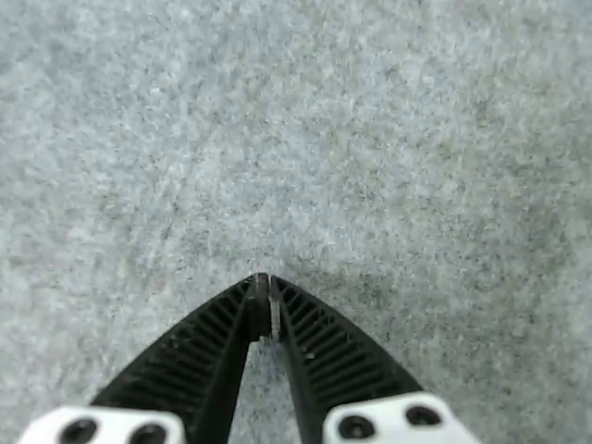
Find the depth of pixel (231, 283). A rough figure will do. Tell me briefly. About 13 centimeters.
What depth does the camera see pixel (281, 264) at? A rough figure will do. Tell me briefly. Depth: 13 centimeters.
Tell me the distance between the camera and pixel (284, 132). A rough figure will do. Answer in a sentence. It's about 14 centimeters away.
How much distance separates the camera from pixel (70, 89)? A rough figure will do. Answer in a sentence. The camera is 14 centimeters from pixel (70, 89).
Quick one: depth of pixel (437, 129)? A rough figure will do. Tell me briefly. About 14 centimeters from the camera.
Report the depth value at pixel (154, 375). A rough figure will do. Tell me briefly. Approximately 9 centimeters.
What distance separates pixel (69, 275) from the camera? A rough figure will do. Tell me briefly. Estimated at 14 centimeters.
